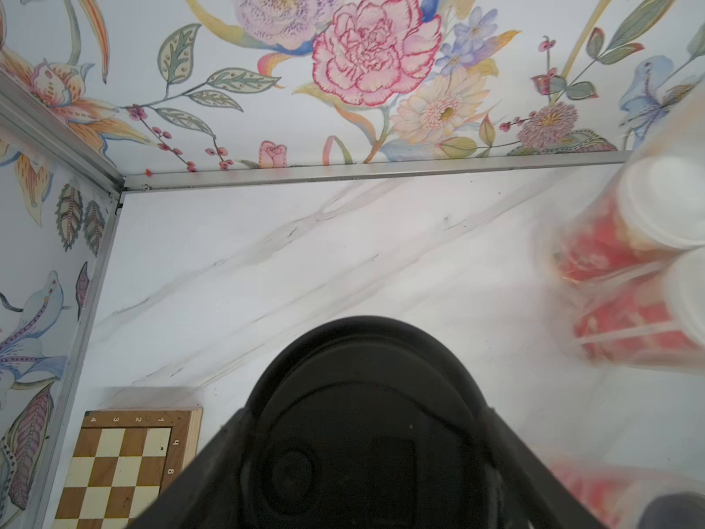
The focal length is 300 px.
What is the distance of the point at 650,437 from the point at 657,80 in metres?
0.446

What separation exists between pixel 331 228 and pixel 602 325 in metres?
0.357

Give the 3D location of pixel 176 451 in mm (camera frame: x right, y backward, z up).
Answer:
(-190, -336, -190)

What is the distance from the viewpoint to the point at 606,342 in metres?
0.319

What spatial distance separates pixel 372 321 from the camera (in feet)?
0.316

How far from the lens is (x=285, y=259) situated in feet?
1.432

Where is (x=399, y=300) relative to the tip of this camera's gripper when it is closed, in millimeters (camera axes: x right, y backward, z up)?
(61, -313, 2)

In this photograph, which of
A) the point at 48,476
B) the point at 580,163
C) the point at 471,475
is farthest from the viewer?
the point at 580,163

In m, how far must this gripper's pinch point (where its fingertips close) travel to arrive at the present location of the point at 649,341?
0.325

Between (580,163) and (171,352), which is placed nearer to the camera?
(171,352)

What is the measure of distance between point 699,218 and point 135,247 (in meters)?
0.650

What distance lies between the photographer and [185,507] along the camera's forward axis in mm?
63

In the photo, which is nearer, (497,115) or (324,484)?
(324,484)

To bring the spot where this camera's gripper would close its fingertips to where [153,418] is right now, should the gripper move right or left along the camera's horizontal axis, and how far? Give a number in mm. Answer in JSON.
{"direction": "left", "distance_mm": 228}

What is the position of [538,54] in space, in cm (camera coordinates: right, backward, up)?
(23.5, -35.6, 24.8)

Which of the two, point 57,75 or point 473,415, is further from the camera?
point 57,75

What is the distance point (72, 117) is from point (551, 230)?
0.698 m

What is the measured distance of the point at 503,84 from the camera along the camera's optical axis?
393 mm

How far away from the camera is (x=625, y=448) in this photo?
339mm

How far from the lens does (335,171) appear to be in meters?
0.494

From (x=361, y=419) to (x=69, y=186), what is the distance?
0.598 metres

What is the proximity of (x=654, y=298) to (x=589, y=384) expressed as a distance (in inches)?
6.50

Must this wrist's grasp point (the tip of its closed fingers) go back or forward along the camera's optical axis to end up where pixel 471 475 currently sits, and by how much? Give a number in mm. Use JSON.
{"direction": "back", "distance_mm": 18}

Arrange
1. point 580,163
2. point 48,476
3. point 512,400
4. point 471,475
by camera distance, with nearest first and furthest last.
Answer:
point 471,475 < point 512,400 < point 48,476 < point 580,163

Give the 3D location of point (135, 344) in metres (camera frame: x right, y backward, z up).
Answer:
(-0.284, -0.407, -0.097)

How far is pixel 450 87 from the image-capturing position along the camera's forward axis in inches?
15.57

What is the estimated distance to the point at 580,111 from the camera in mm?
434
